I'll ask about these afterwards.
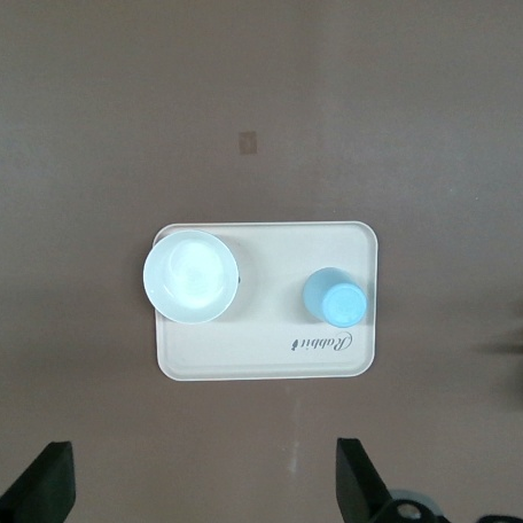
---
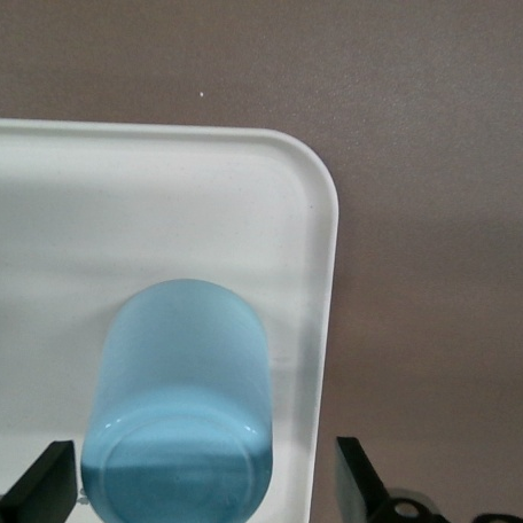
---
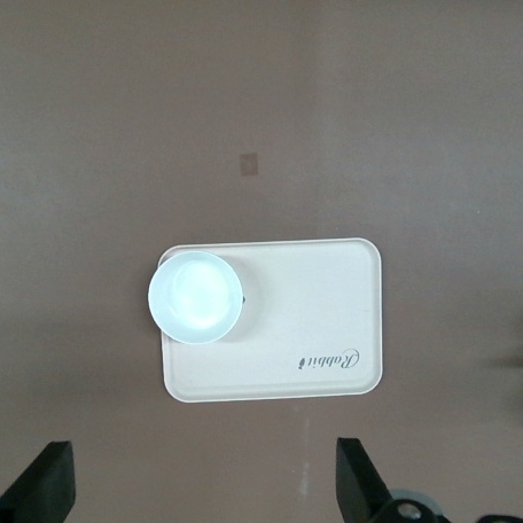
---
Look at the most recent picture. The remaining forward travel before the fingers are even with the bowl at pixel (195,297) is 0.435 meters.
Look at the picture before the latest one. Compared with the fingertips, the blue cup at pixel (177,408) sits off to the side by 0.005 meters left.
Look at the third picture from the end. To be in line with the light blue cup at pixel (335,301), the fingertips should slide 0.130 meters right.
